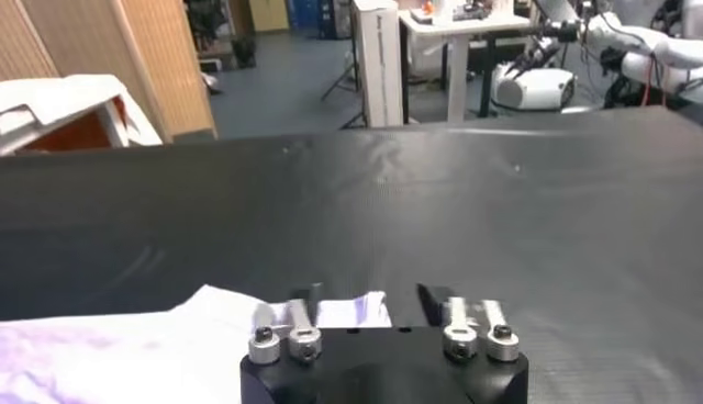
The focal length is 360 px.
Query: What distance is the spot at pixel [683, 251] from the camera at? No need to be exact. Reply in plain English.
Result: Close to 27 cm.
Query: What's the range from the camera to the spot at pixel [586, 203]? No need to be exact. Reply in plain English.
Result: 33 cm from the camera.
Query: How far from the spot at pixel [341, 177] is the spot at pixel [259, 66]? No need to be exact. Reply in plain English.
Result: Best guess: 470 cm.
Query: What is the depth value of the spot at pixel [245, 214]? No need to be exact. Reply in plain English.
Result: Roughly 37 cm from the viewpoint.
